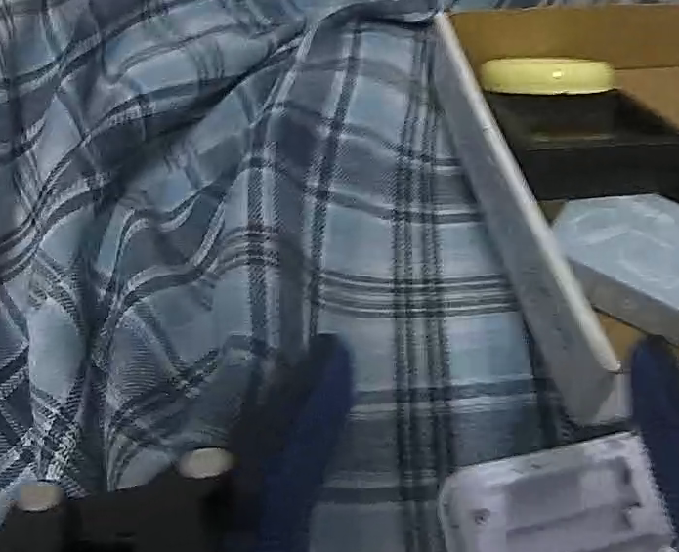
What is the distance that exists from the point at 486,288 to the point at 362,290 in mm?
42

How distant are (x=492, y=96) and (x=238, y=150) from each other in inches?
4.07

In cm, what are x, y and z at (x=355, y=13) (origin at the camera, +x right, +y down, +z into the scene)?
(0.4, -12.4, 26.8)

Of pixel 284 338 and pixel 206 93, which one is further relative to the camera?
pixel 206 93

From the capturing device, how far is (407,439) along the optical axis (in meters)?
0.17

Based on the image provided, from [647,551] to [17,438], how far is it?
19.3 centimetres

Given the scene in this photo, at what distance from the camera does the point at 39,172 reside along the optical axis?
0.716 ft

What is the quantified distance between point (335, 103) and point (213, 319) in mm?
106

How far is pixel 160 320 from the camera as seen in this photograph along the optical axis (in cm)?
17.8

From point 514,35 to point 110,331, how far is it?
208 mm

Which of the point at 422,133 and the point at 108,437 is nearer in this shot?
the point at 108,437

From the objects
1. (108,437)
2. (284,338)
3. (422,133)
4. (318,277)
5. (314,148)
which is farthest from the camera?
(422,133)

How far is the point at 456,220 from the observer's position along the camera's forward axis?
22.2 cm

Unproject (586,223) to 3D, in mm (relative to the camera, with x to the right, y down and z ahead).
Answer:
(81, -17, 186)

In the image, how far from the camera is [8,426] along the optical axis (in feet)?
0.59

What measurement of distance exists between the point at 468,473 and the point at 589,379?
4.1 centimetres

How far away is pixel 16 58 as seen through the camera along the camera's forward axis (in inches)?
8.73

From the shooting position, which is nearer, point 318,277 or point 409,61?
point 318,277

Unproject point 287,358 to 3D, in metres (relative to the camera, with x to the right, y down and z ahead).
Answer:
(-0.015, 0.023, 0.167)

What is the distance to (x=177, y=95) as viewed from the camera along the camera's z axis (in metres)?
0.23

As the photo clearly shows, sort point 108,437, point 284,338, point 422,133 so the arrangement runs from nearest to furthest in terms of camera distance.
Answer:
point 108,437 → point 284,338 → point 422,133

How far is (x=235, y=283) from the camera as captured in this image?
0.17 meters

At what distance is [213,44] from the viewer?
24.4cm
